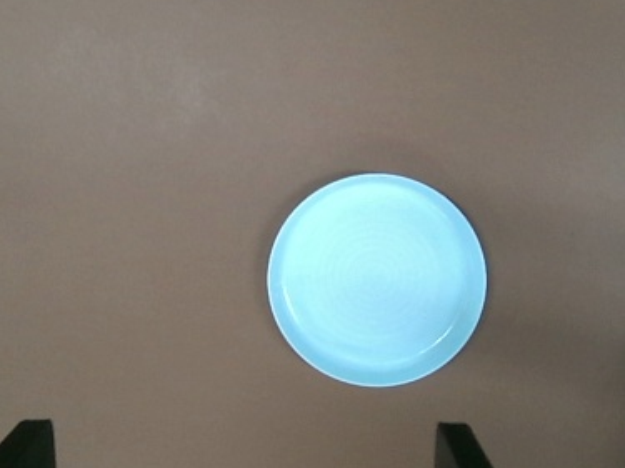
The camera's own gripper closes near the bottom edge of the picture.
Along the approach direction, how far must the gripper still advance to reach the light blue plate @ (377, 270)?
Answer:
40.2 cm
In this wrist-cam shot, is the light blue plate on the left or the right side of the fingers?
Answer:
Right
